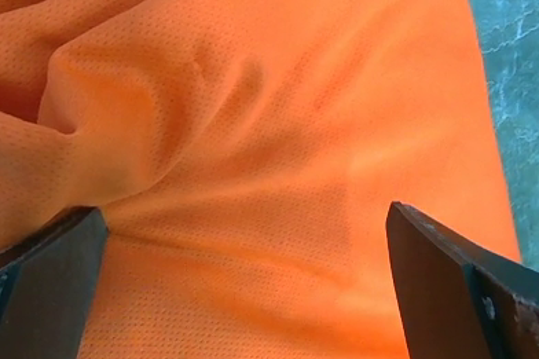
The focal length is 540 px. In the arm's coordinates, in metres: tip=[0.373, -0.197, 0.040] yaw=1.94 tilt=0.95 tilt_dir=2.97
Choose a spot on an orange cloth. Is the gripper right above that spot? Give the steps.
Orange cloth: pixel (231, 61)
Spot straight below the gripper: (233, 218)
Offset right in the picture ≈ -0.007 m
Offset up in the picture ≈ 0.042 m
Picture right, in the arm's axes = (cos(yaw), sin(yaw)) = (cos(1.94), sin(1.94)) = (-0.361, 0.933)
Picture up, in the arm's axes = (-sin(yaw), cos(yaw)) = (-0.933, -0.361)
Move = offset right · picture right + offset up · picture up = -0.007 · (-0.361, 0.933) + 0.042 · (-0.933, -0.361) = (-0.037, -0.022) m
Target = tip + move = (0.373, -0.197) + (-0.037, -0.022) = (0.336, -0.219) m
Distance to move = √((-0.037)² + (-0.022)²) = 0.043 m
Lined up (within 0.02 m)? 0.043 ≥ 0.02, so no
